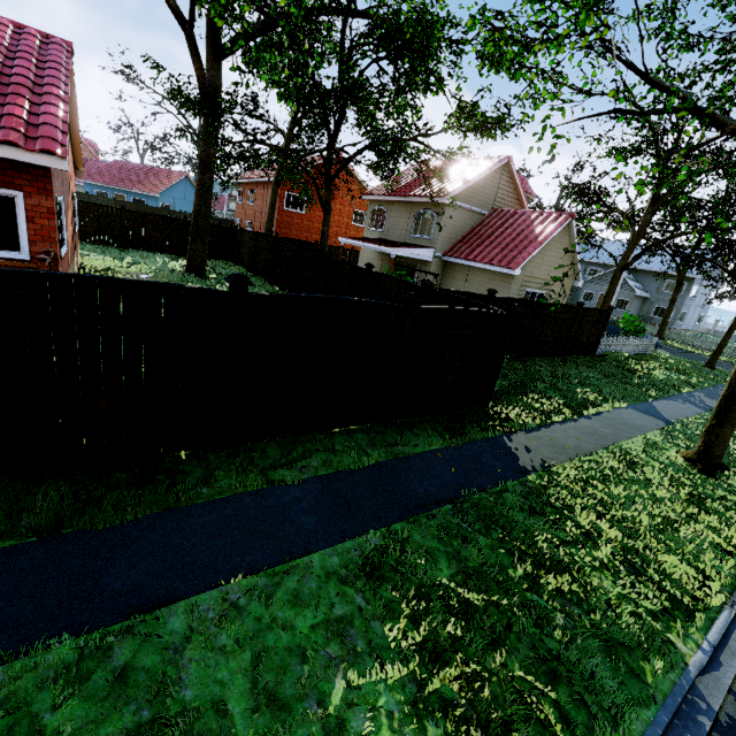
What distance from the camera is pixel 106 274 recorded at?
14766mm

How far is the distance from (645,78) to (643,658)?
328 inches

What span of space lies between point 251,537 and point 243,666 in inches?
52.3

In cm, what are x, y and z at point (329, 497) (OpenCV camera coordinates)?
(-53, 179, 510)

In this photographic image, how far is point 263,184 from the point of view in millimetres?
34000

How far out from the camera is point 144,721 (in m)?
2.59

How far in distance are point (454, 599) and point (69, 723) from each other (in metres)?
3.29

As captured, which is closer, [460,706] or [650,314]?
[460,706]

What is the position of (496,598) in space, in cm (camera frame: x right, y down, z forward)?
(141, 254, 405)

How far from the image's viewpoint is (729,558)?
5555mm

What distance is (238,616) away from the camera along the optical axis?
337 centimetres

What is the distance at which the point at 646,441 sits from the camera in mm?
9258

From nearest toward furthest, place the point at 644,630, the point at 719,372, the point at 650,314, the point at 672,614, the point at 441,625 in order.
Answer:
the point at 441,625 → the point at 644,630 → the point at 672,614 → the point at 719,372 → the point at 650,314

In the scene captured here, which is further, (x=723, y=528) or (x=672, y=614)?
(x=723, y=528)

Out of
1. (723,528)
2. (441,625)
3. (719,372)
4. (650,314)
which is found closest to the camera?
(441,625)

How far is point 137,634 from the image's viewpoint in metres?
3.08

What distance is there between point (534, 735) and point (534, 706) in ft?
0.67

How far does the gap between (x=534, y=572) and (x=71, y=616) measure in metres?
4.83

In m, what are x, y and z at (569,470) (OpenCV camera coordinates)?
(3.91, 2.00, 7.14)

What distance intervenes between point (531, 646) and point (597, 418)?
825 cm

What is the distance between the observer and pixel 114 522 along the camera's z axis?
4.05 metres

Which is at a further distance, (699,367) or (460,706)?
(699,367)

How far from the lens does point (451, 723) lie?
2885 mm
